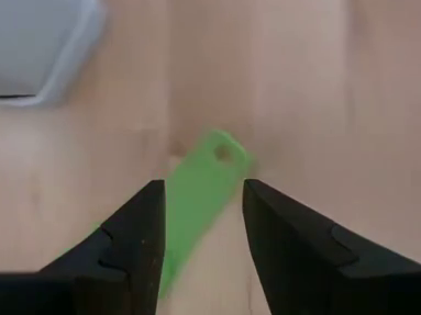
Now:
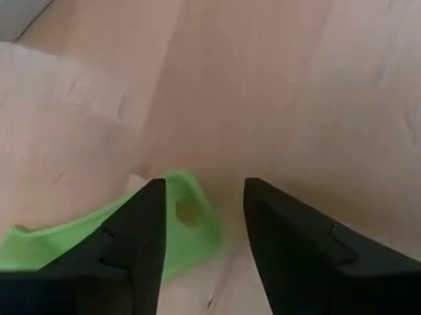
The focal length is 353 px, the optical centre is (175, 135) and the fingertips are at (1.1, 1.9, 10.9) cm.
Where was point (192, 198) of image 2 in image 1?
[225, 143]
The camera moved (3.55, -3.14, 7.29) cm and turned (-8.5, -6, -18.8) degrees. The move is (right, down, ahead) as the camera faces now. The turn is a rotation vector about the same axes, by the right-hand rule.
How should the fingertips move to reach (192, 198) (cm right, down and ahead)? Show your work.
Match in image 1: (225, 143)
Lens distortion: small
Corrected for the turn = (225, 143) rotated by (8.5, 6, 18.8) degrees = (266, 113)
Disparity in y = 113 - 198 = -85 px
Pixels from centre = 113 - 135 = -22 px
Depth = (focal length * move down - pixels from centre * move ahead) / disparity = (353 * (-3.14) - (-22) * 7.29) / (-85) = (-1108.42 - (-160.38)) / (-85) = -948.04 / (-85) = 11.2 cm
Right of the camera = (x - centre x) * depth / focal length = (192 - 175) * 11.2 / 353 = 0.5 cm
Down from the camera = (y - centre y) * depth / focal length = (198 - 135) * 11.2 / 353 = 2.0 cm
From the fingertips = (right, down, depth) - fingertips = (0.5, 2.0, 11.2) - (1.1, 1.9, 10.9) = (-0.6, 0.1, 0.3) cm
Between the fingers? yes
